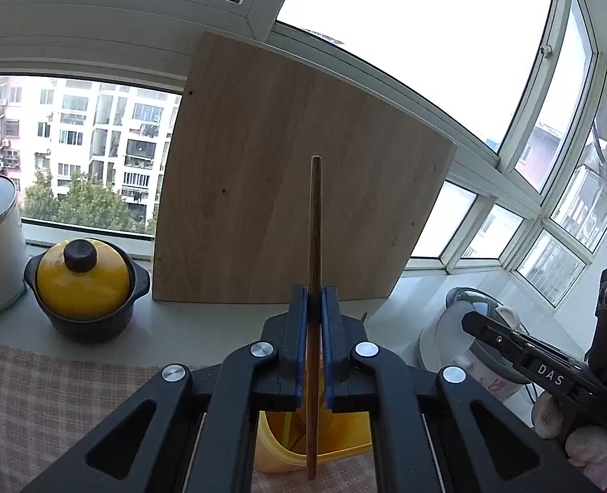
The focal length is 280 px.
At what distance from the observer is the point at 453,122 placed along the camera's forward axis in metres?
0.60

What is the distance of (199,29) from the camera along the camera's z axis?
0.872 ft

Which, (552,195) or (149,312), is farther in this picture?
(552,195)

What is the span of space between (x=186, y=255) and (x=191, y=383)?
370 mm

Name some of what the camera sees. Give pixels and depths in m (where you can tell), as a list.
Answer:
- yellow lid [81,286]: 0.270 m
- yellow container [279,456]: 0.186 m
- checked cloth [35,401]
- long brown wooden chopstick [313,217]

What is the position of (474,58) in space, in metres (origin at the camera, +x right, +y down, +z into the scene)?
(0.451, -0.484, 0.517)

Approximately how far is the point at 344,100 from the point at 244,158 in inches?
6.85

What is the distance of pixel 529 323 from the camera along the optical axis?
2.935 ft

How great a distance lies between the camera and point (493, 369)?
0.35 m

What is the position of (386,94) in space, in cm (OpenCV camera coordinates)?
(16.0, -29.1, 47.4)

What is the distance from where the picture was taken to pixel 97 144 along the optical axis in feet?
1.18

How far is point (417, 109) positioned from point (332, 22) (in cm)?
26.5

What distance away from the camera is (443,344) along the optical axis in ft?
1.45

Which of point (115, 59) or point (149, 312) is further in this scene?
point (149, 312)

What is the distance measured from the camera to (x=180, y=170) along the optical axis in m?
0.34

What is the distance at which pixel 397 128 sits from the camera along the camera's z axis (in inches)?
17.59

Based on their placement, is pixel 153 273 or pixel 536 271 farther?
pixel 536 271

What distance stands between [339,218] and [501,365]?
0.39 meters
